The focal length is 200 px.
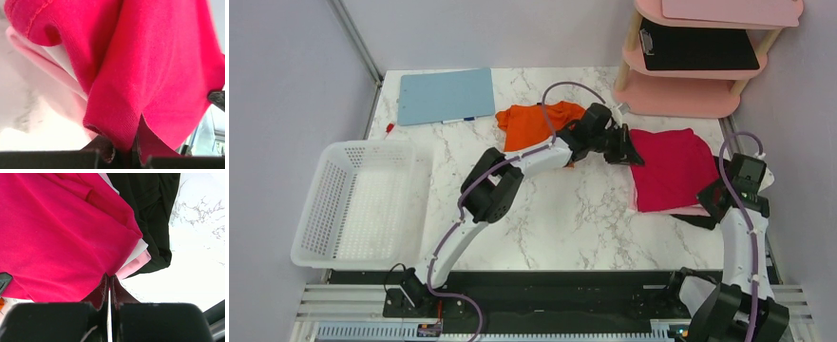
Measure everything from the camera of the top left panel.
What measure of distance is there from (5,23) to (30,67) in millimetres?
33

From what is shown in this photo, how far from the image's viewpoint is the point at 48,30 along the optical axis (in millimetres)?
117

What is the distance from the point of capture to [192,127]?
9.63 inches

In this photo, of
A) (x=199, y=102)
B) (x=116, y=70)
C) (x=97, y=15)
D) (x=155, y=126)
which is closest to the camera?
(x=116, y=70)

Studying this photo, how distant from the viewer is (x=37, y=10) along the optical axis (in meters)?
0.109

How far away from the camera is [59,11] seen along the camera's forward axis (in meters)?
0.114

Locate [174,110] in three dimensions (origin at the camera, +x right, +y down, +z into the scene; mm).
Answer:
(66, 28, 210)

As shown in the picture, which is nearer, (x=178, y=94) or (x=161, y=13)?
(x=161, y=13)

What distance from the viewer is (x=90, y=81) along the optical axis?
0.420 ft

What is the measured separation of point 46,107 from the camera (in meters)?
0.170

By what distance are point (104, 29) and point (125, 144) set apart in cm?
8.4

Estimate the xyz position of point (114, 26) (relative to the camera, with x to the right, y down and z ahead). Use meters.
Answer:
(0.002, -0.041, 0.145)

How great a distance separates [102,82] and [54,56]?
4.3 centimetres

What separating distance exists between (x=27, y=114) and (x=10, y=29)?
2.42 inches

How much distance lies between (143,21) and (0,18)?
94mm

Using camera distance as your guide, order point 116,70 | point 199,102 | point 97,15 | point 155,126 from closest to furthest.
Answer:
point 116,70, point 97,15, point 155,126, point 199,102

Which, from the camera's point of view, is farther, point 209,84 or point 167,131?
point 209,84

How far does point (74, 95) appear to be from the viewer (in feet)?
0.629

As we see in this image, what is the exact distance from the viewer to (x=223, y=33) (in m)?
0.435

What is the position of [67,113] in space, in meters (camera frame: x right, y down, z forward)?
(-0.040, 0.026, 0.186)

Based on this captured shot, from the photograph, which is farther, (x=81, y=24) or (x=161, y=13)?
(x=161, y=13)

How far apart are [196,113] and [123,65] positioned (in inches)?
6.76

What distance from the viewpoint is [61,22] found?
0.377 ft
